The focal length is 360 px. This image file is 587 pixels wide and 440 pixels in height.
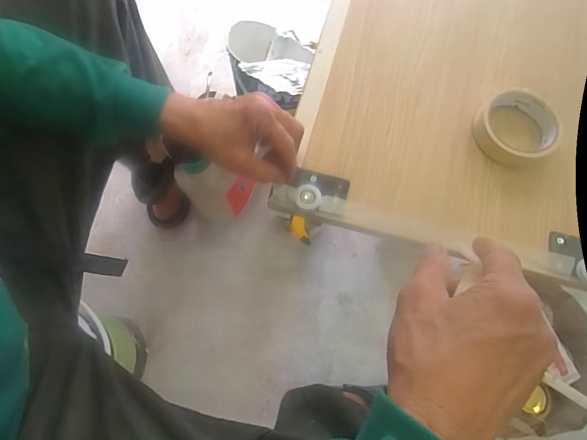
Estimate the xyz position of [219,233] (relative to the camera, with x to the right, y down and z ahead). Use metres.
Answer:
(-0.156, 0.029, 0.761)

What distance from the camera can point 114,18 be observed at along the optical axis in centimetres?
40.6

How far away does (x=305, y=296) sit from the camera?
2.383 feet

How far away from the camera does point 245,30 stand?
26.79 inches

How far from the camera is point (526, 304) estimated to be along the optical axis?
183 millimetres

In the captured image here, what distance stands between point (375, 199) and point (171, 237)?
497 millimetres

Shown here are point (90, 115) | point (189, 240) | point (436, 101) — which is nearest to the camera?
point (90, 115)

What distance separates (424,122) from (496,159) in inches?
3.73

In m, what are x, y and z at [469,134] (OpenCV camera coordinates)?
(0.215, -0.104, 0.438)

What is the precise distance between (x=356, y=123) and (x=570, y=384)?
564mm

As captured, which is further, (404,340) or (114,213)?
(114,213)

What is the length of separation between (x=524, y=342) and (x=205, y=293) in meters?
0.625

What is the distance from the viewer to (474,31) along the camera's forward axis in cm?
48.4

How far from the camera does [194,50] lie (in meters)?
0.940

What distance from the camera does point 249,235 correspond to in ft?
2.480

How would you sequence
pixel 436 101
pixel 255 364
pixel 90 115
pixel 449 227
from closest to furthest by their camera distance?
pixel 90 115, pixel 449 227, pixel 436 101, pixel 255 364

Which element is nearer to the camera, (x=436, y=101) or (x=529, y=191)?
(x=529, y=191)

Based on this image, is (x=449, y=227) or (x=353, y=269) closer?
(x=449, y=227)

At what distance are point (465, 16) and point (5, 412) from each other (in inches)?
25.97

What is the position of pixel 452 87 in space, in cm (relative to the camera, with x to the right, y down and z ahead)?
(20.5, -17.1, 46.2)

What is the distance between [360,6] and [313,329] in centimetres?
55.7

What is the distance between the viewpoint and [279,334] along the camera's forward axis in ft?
2.317

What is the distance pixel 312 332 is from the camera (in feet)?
2.311
